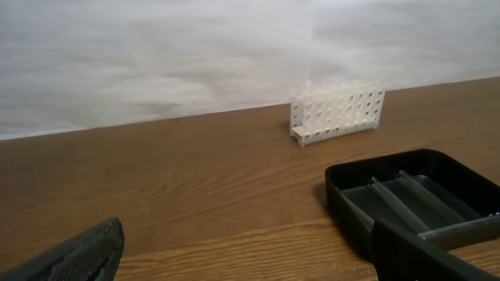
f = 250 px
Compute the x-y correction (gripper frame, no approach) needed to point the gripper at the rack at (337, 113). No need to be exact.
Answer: 6in right and 4in down
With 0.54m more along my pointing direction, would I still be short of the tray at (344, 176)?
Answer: no
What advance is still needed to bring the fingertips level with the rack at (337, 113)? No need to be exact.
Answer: ~15in
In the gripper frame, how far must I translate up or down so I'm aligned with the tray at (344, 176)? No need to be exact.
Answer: 5in down
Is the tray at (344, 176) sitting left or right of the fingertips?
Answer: right
